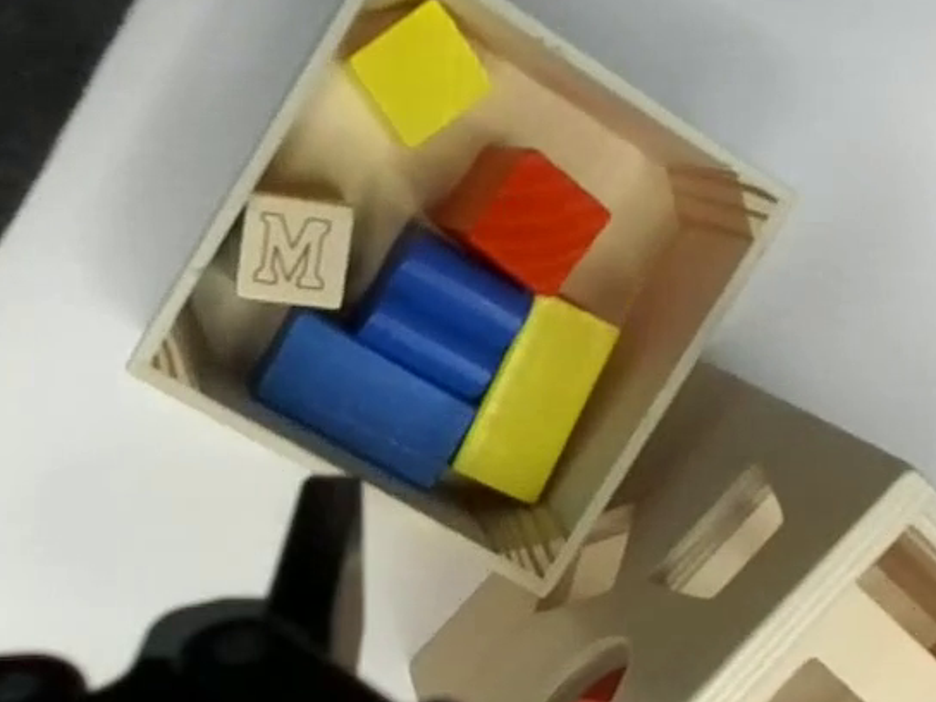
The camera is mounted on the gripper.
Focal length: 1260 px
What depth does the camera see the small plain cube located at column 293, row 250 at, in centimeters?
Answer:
35 cm or so.
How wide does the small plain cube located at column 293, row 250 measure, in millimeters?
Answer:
Around 30 mm across.
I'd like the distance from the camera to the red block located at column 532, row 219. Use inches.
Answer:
I'd estimate 13 in.
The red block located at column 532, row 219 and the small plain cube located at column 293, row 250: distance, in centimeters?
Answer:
Around 7 cm.
